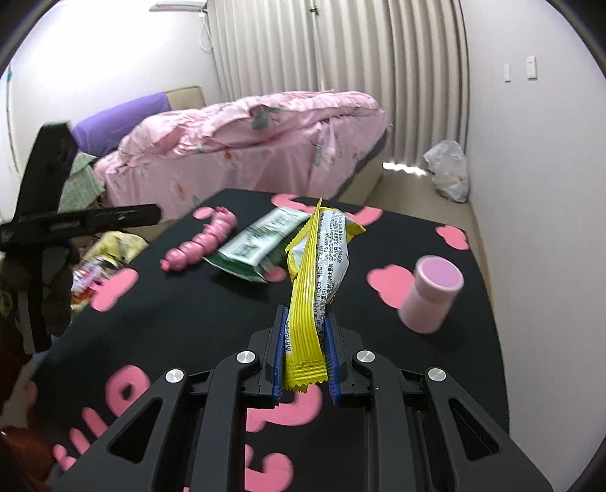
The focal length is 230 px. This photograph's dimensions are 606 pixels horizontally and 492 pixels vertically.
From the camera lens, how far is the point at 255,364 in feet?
0.239

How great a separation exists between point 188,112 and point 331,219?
0.976m

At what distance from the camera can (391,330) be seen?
22.2cm

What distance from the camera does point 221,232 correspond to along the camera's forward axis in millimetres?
334

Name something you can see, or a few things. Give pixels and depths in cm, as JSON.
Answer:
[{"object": "black table", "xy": [464, 363], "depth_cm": 17.9}, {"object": "yellow snack wrapper", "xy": [322, 265], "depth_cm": 11.9}, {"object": "yellow bag", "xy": [114, 246], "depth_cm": 38.4}]

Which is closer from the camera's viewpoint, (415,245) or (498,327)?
(415,245)

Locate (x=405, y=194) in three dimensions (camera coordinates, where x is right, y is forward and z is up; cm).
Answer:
(73.2, 152.9, 42.6)

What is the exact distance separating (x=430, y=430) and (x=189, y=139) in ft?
2.875

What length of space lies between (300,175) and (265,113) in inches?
7.67

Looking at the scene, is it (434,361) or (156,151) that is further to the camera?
(156,151)

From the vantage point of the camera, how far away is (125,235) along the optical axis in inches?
16.24

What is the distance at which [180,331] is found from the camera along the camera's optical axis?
0.218m

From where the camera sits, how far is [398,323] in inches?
9.00

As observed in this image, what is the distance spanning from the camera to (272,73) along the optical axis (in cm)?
197.0

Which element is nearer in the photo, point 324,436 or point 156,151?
point 324,436

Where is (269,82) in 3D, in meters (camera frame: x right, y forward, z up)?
(-0.369, 2.051, 1.884)

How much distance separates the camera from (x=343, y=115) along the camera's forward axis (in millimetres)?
807

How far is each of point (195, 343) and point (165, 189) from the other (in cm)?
84.6
